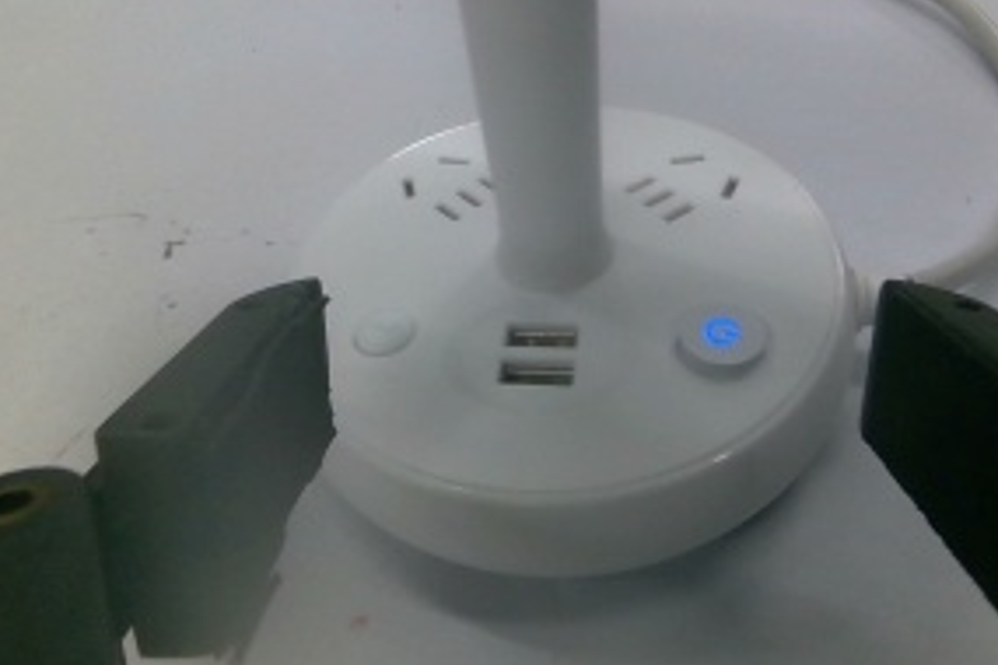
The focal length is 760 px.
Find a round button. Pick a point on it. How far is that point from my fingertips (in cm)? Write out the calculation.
Where the fingertips would meet: pixel (591, 320), depth ≈ 11.2 cm
Round button: pixel (719, 330), depth ≈ 13.5 cm
Ahead = object depth - fingertip depth = 13.5 - 11.2 = 2.3 cm
Right of the fingertips ≈ 2.5 cm
Down from the fingertips ≈ 0.3 cm
Straight-line distance = √(ahead² + right² + down²) = √(2.3² + 2.5² + 0.3²) = 3.4 cm
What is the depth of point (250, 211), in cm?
22.7
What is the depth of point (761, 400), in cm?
12.6
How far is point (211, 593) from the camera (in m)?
0.068
